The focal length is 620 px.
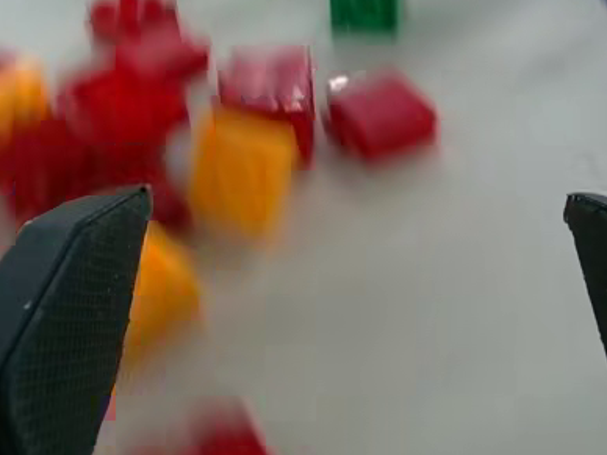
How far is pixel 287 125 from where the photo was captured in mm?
201

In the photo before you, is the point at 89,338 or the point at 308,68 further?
the point at 308,68

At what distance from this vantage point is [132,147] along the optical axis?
0.635ft

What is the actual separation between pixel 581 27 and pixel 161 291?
0.223m

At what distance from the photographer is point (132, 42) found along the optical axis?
242 mm

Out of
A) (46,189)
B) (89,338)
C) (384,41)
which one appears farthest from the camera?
(384,41)

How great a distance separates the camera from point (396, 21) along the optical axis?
27.8cm

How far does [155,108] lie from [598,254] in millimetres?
153

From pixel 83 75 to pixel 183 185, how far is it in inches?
2.29

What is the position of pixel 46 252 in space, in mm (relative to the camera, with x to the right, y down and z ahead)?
(-30, 3, 72)

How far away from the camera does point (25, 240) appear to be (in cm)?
7.5

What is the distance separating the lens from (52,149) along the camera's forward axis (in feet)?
0.625

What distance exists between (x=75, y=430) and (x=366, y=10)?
246 millimetres

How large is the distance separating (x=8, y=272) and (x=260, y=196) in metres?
0.123

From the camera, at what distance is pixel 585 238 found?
0.316 ft

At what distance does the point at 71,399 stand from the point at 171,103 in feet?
0.500

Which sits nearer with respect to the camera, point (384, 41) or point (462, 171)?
point (462, 171)

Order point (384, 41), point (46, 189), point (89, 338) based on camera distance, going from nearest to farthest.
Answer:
point (89, 338)
point (46, 189)
point (384, 41)

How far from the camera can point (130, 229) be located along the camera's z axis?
9.4 cm

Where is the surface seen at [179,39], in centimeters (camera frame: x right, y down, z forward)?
(-5.0, -7.6, 24.6)

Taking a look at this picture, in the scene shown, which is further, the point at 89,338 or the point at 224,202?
the point at 224,202

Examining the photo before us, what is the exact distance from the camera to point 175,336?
166mm

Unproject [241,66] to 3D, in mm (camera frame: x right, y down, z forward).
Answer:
(-22, -57, 216)
